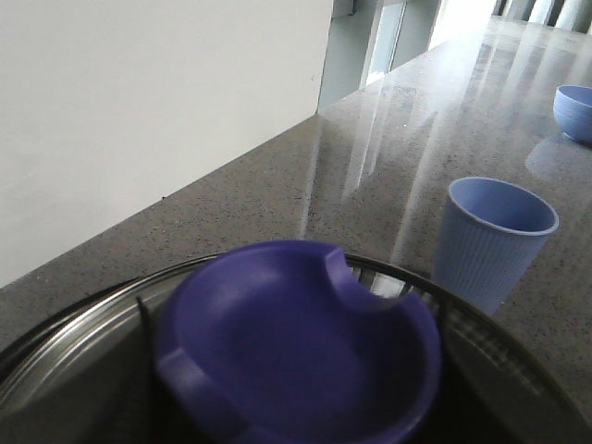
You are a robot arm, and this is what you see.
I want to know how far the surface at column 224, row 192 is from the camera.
521 millimetres

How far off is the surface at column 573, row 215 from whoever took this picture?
578 millimetres

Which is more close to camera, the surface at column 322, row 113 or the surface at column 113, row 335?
the surface at column 113, row 335

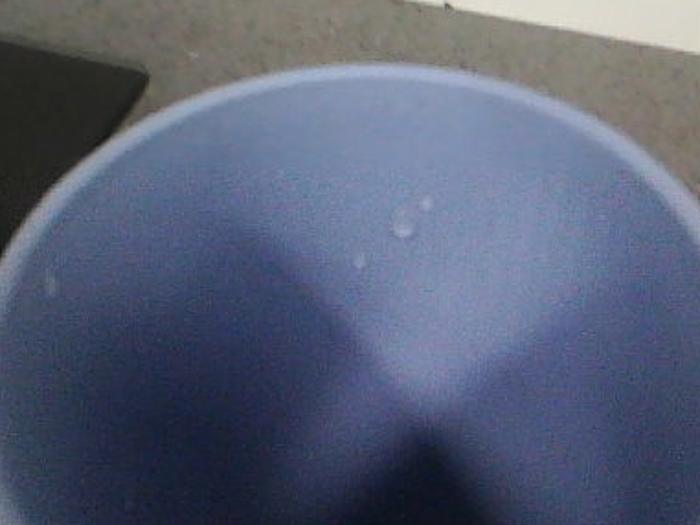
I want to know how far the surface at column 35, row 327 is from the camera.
104 millimetres

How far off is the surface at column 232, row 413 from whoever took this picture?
150 millimetres

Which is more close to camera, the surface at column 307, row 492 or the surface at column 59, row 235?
the surface at column 59, row 235

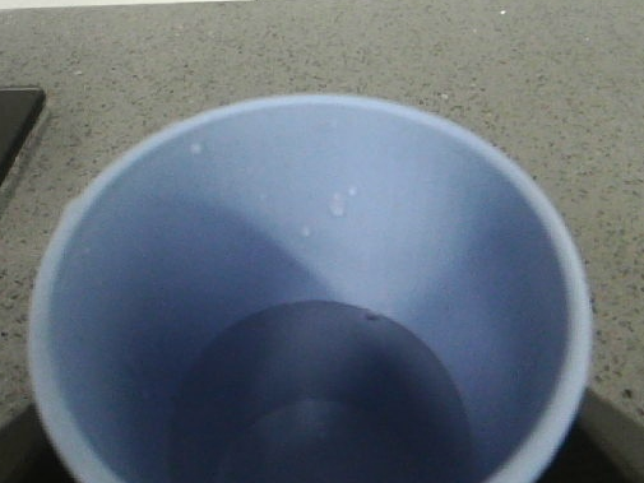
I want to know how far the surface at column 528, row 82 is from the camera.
318 millimetres

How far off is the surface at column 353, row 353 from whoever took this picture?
164 millimetres

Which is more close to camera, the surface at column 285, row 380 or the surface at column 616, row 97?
the surface at column 285, row 380

